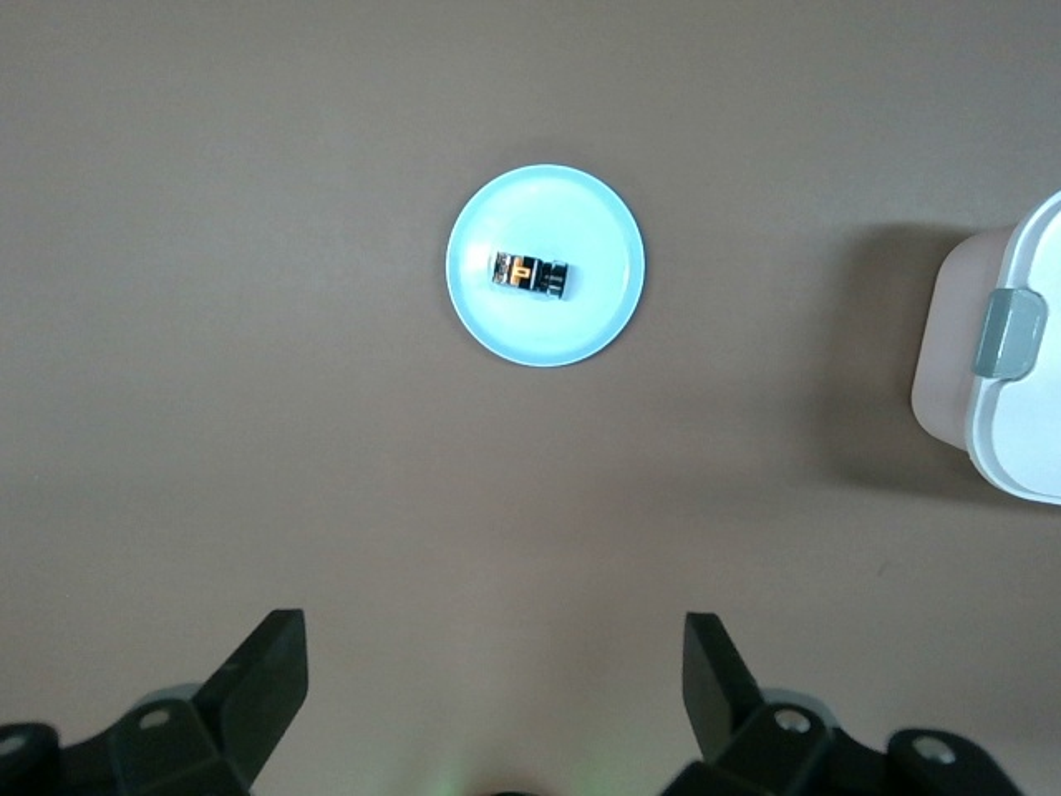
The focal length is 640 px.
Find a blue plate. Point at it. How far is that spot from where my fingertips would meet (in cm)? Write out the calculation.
Where the fingertips would meet: at (495, 648), depth ≈ 16.4 cm
Blue plate: at (554, 214), depth ≈ 60.5 cm
Ahead = object depth - fingertip depth = 60.5 - 16.4 = 44.1 cm
Right of the fingertips ≈ 2.8 cm
Down from the fingertips ≈ -24.1 cm
Straight-line distance = √(ahead² + right² + down²) = √(44.1² + 2.8² + (-24.1)²) = 50.3 cm
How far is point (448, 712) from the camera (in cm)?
69.1
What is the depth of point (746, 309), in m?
0.617
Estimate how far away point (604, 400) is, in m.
0.636
